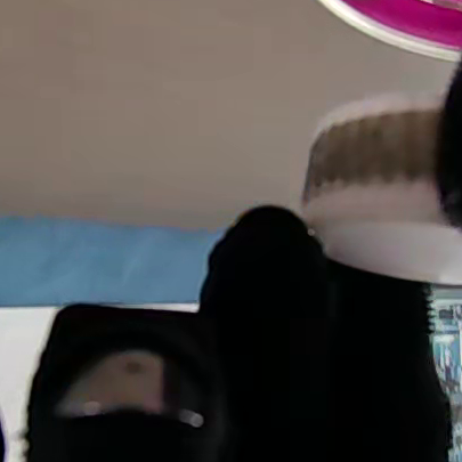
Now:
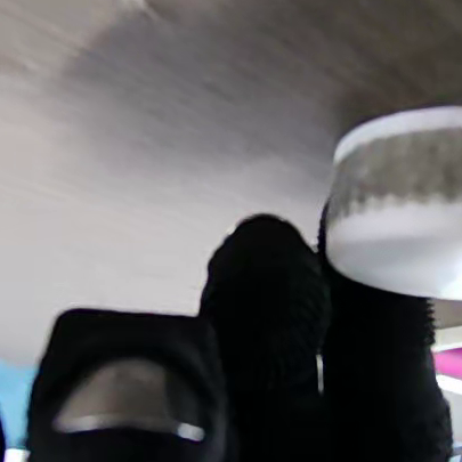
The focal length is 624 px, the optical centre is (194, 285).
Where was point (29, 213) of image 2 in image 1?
out of view
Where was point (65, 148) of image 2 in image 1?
out of view
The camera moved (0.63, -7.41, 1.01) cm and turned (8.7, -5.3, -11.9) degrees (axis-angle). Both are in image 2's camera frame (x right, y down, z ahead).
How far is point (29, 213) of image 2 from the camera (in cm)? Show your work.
Match in image 1: out of view, so can't triangulate
Depth ≈ 14.7 cm
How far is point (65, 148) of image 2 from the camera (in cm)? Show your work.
Match in image 1: out of view, so can't triangulate
Depth ≈ 11.3 cm
